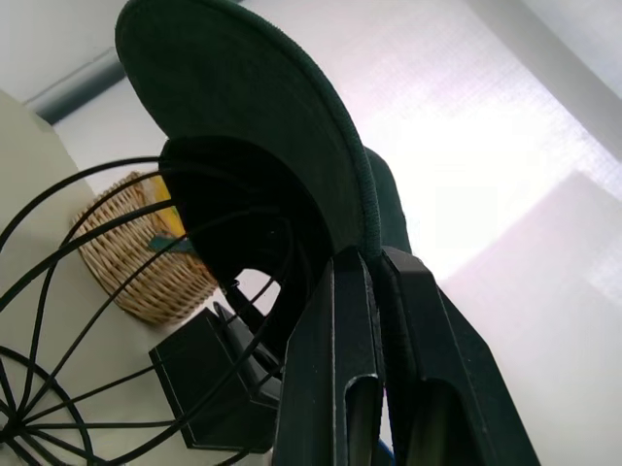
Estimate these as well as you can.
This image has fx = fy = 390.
Question: Quick check: how far is the surface at 204,91 from the surface at 165,224?
a. 51.4 centimeters
b. 83.0 centimeters
c. 31.9 centimeters
Answer: c.

Question: Checking: how far is the surface at 204,91 from my camera right now?
a. 14.1 centimeters
b. 20.1 centimeters
c. 28.6 centimeters
Answer: a.

Question: Could you work out the distance between the surface at 249,115 and the surface at 446,367?
a. 16.6 centimeters
b. 25.5 centimeters
c. 10.8 centimeters
Answer: c.

Question: Could you check which is nearer to the camera, the surface at 249,115 or the surface at 344,343?
a. the surface at 344,343
b. the surface at 249,115
Answer: a.

